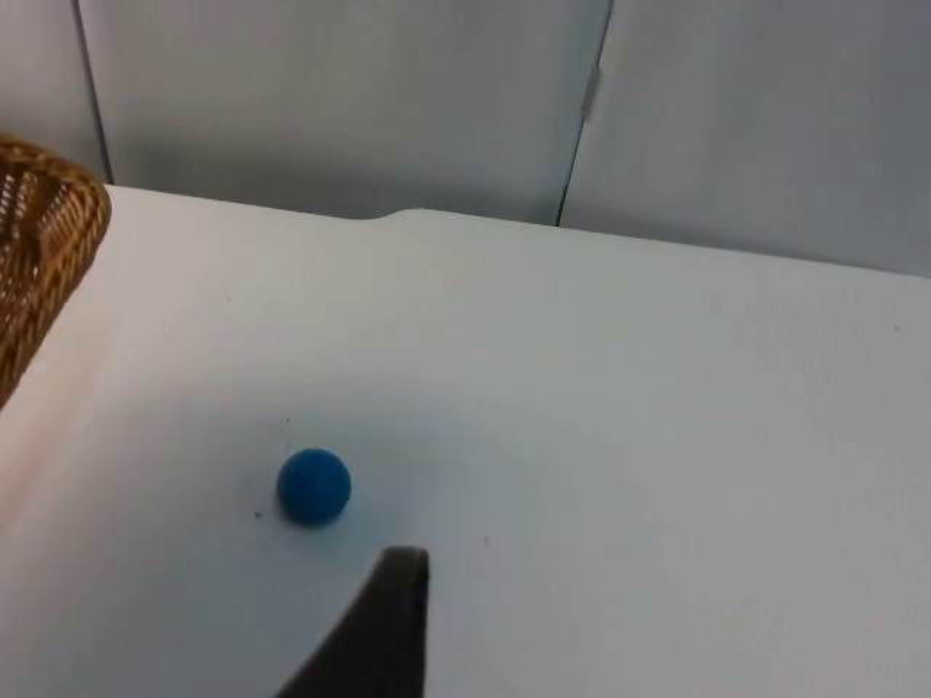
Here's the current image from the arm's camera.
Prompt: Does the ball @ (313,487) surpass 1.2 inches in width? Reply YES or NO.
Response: YES

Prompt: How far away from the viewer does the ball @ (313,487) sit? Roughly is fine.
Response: It's roughly 20 inches from the lens.

